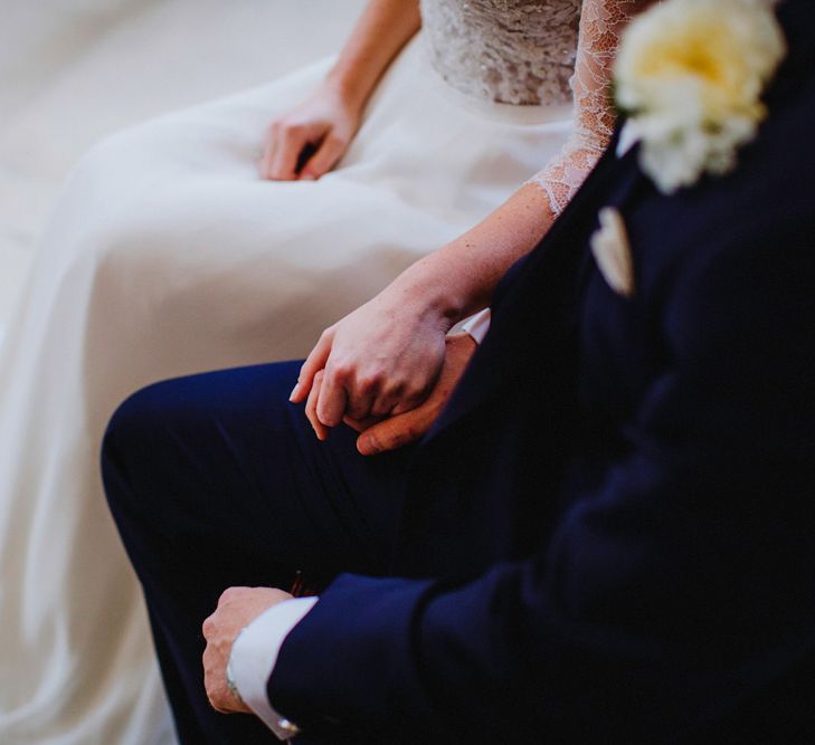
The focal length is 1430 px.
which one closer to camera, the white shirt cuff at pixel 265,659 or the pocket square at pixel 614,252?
Looks like the pocket square.

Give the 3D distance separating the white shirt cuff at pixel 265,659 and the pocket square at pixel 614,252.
My estimate is 41.6 cm.

